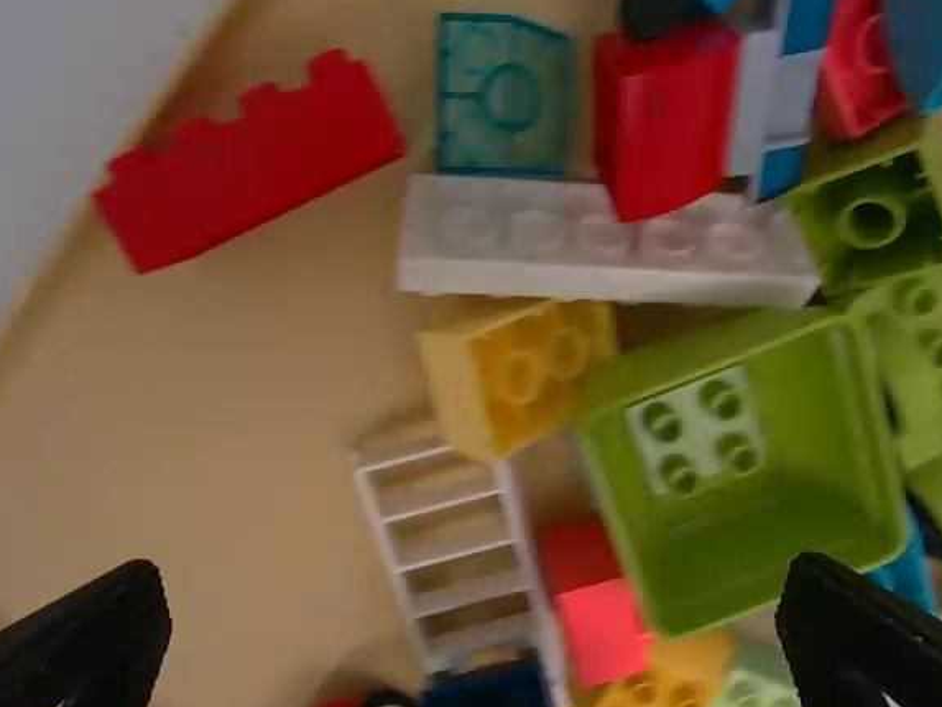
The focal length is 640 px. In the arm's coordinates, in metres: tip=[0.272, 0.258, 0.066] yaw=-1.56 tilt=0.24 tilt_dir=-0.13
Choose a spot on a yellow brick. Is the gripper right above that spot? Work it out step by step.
Yellow brick: pixel (507, 378)
Where the gripper would land: (466, 449)
Gap right in the image ≈ 0.010 m
Gap up in the image ≈ 0.018 m
Image right, in the arm's axes = (cos(yaw), sin(yaw)) = (cos(-1.56), sin(-1.56)) = (0.011, -1.000)
Image up, in the arm's axes = (-sin(yaw), cos(yaw)) = (1.000, 0.011)
Move = gap right × image right + gap up × image up = 0.010 × (0.011, -1.000) + 0.018 × (1.000, 0.011) = (0.018, -0.010) m
Goal = tip + move = (0.272, 0.258) + (0.018, -0.010) = (0.290, 0.248) m
Length of the move = √(0.018² + (-0.010)²) = 0.021 m
Lined up (within 0.02 m)? 0.021 ≥ 0.02, so no
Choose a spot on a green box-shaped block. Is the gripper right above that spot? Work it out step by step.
Green box-shaped block: pixel (753, 469)
Where the gripper would land: (466, 449)
Gap right in the image ≈ 0.075 m
Gap up in the image ≈ -0.010 m
Image right, in the arm's axes = (cos(yaw), sin(yaw)) = (cos(-1.56), sin(-1.56)) = (0.011, -1.000)
Image up, in the arm's axes = (-sin(yaw), cos(yaw)) = (1.000, 0.011)
Move = gap right × image right + gap up × image up = 0.075 × (0.011, -1.000) + (-0.010) × (1.000, 0.011) = (-0.009, -0.075) m
Goal = tip + move = (0.272, 0.258) + (-0.009, -0.075) = (0.263, 0.183) m
Length of the move = √((-0.009)² + (-0.075)²) = 0.076 m
Lined up (within 0.02 m)? 0.076 ≥ 0.02, so no
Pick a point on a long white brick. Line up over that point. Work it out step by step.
Long white brick: pixel (607, 244)
Where the gripper would land: (466, 449)
Gap right in the image ≈ 0.034 m
Gap up in the image ≈ 0.049 m
Image right, in the arm's axes = (cos(yaw), sin(yaw)) = (cos(-1.56), sin(-1.56)) = (0.011, -1.000)
Image up, in the arm's axes = (-sin(yaw), cos(yaw)) = (1.000, 0.011)
Move = gap right × image right + gap up × image up = 0.034 × (0.011, -1.000) + 0.049 × (1.000, 0.011) = (0.049, -0.033) m
Goal = tip + move = (0.272, 0.258) + (0.049, -0.033) = (0.321, 0.225) m
Length of the move = √(0.049² + (-0.033)²) = 0.059 m
Already lined up (within 0.02 m)? 0.059 ≥ 0.02, so no
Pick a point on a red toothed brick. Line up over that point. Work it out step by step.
Red toothed brick: pixel (253, 166)
Where the gripper would land: (466, 449)
Gap right in the image ≈ -0.044 m
Gap up in the image ≈ 0.065 m
Image right, in the arm's axes = (cos(yaw), sin(yaw)) = (cos(-1.56), sin(-1.56)) = (0.011, -1.000)
Image up, in the arm's axes = (-sin(yaw), cos(yaw)) = (1.000, 0.011)
Move = gap right × image right + gap up × image up = -0.044 × (0.011, -1.000) + 0.065 × (1.000, 0.011) = (0.065, 0.045) m
Goal = tip + move = (0.272, 0.258) + (0.065, 0.045) = (0.337, 0.303) m
Length of the move = √(0.065² + 0.045²) = 0.079 m
Already lined up (within 0.02 m)? 0.079 ≥ 0.02, so no
